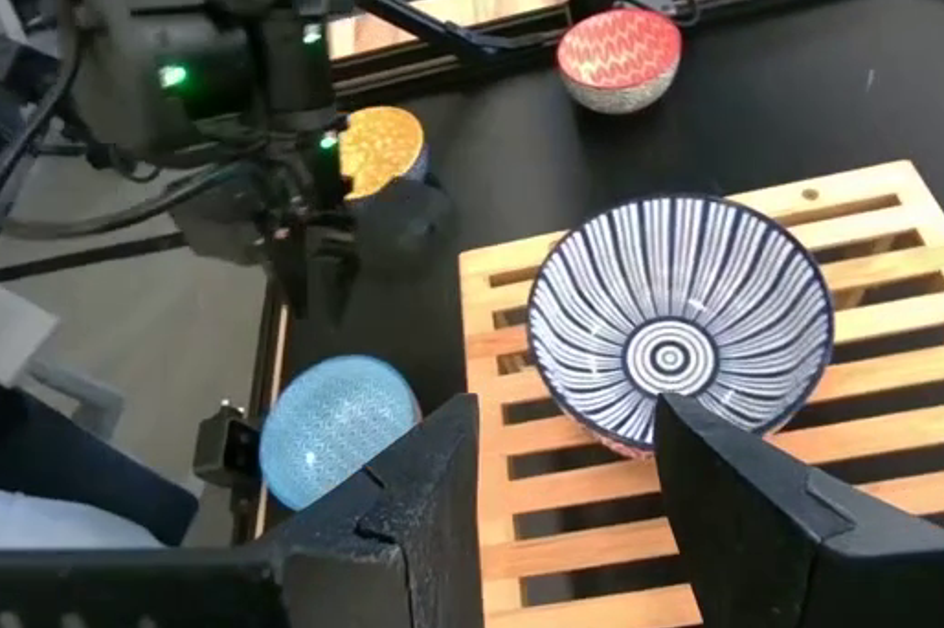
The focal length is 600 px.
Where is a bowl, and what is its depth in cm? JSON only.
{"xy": [680, 307], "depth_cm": 27.5}
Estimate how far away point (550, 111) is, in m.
0.625
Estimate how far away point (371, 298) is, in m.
0.545
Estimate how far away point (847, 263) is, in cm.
29.3
